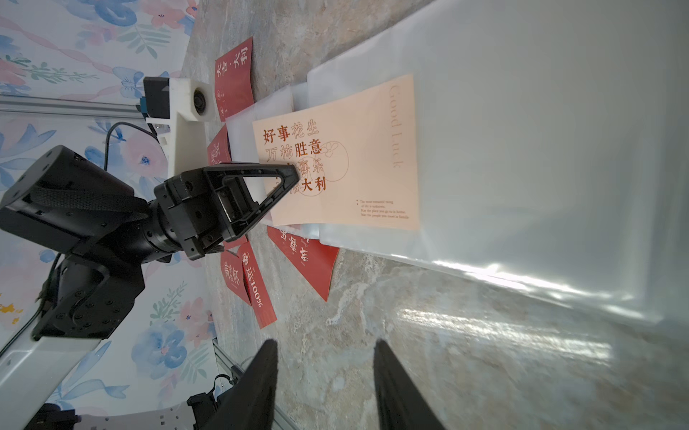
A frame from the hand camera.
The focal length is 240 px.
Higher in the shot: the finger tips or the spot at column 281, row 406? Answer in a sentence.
The finger tips are higher in the shot.
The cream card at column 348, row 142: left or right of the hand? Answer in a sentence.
The cream card at column 348, row 142 is positioned to the gripper's right.
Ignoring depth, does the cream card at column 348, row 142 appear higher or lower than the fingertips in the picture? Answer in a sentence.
The cream card at column 348, row 142 is higher in the picture.
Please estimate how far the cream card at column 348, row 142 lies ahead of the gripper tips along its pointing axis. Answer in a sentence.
Looking down the gripper's axis, the fingertips are behind the cream card at column 348, row 142 by 12.9 centimeters.
